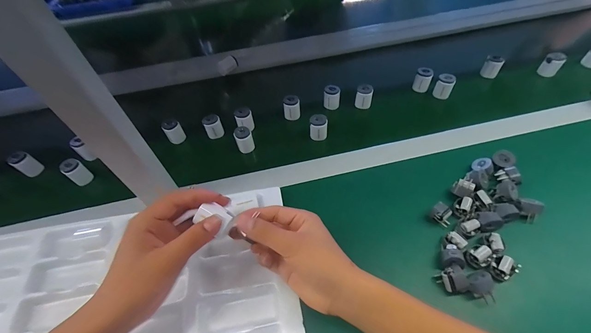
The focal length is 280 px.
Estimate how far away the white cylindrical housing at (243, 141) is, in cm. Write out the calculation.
Opposite edges: (240, 126), (248, 153)
Actual size ≈ 5.0 cm
Apparent size = √((248 − 240)² + (153 − 126)²) = 28 px
Distance = focal length × actual size ÷ apparent size = 280 × 5.0 ÷ 28 = 50.0 cm
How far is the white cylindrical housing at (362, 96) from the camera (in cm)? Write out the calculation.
Opposite edges: (366, 84), (361, 109)
Actual size ≈ 5.1 cm
Apparent size = √((366 − 361)² + (109 − 84)²) = 25 px
Distance = focal length × actual size ÷ apparent size = 280 × 5.1 ÷ 25 = 57.1 cm
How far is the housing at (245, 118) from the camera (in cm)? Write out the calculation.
Opposite edges: (249, 108), (249, 129)
Actual size ≈ 4.0 cm
Apparent size = 129 − 108 = 21 px
Distance = focal length × actual size ÷ apparent size = 280 × 4.0 ÷ 21 = 53.3 cm
